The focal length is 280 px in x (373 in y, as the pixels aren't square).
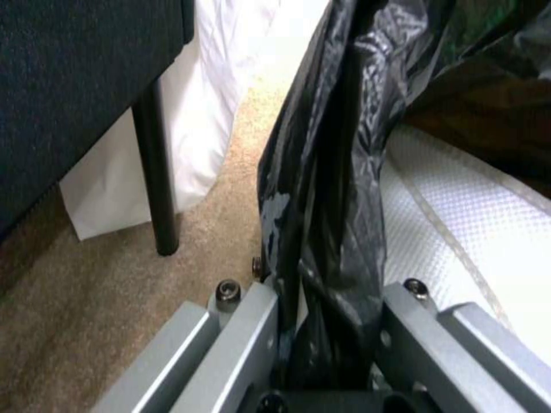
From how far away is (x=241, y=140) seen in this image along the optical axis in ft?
1.49

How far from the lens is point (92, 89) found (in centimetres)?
13.3

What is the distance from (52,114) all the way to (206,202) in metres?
0.27

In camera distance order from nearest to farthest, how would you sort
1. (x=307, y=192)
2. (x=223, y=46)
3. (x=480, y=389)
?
(x=480, y=389), (x=307, y=192), (x=223, y=46)

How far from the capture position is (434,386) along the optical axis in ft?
0.22

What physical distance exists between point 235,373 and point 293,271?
0.03 meters

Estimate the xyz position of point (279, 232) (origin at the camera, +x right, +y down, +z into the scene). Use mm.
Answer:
(1, 6, 90)

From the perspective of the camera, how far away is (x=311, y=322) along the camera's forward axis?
88mm

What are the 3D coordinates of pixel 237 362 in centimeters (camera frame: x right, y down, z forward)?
(-0.9, 2.8, 6.7)

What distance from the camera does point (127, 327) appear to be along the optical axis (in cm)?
28.4

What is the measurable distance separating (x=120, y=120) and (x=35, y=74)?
15.8 centimetres

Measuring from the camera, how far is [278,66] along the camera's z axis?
0.57 meters

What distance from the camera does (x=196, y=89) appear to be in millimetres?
257

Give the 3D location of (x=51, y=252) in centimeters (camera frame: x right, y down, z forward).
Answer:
(-25.1, 3.7, 30.9)

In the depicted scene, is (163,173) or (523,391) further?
(163,173)

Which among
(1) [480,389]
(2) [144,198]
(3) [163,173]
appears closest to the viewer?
(1) [480,389]

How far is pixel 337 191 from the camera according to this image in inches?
3.08

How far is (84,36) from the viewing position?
121 millimetres

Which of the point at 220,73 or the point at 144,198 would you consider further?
the point at 144,198

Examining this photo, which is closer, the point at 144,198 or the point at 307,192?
the point at 307,192

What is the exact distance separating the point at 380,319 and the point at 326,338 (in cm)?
1.7

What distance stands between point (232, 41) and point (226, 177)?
22.6 cm

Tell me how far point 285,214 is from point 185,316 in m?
0.04
